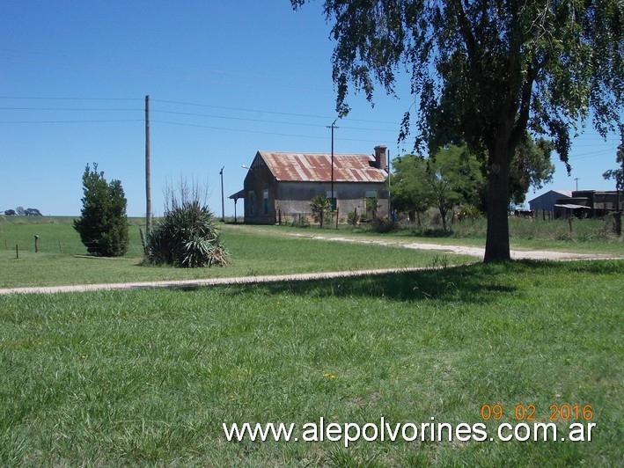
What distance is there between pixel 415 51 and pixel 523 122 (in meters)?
3.14

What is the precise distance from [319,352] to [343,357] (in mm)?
306

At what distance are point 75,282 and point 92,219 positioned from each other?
15.1 m

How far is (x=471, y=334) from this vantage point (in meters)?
7.60

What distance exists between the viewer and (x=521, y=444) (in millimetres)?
4397

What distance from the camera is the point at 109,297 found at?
11.2 meters

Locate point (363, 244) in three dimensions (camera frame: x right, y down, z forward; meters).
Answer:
(2.82, 0.61, 34.94)

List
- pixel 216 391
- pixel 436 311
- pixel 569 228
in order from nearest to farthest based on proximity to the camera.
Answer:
pixel 216 391 → pixel 436 311 → pixel 569 228

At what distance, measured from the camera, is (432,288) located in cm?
1155

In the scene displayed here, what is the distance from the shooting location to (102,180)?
31.6 m

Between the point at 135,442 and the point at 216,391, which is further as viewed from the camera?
the point at 216,391

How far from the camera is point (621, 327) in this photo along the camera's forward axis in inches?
304

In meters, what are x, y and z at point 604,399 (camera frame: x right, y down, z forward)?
(2.38, 1.35, 5.15)

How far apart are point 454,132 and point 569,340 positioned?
331 inches

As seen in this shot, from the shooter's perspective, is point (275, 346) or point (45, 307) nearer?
point (275, 346)

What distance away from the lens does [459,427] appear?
15.4 ft

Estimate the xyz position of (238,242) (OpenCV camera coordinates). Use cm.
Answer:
(-460, 53, 3994)

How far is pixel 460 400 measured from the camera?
5.21m

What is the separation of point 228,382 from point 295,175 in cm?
5860

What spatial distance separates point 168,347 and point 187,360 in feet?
1.81

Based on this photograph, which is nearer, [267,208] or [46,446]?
[46,446]

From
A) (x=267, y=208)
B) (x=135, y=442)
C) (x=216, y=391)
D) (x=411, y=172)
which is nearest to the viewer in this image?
(x=135, y=442)

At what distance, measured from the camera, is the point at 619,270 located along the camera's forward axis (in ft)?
46.4
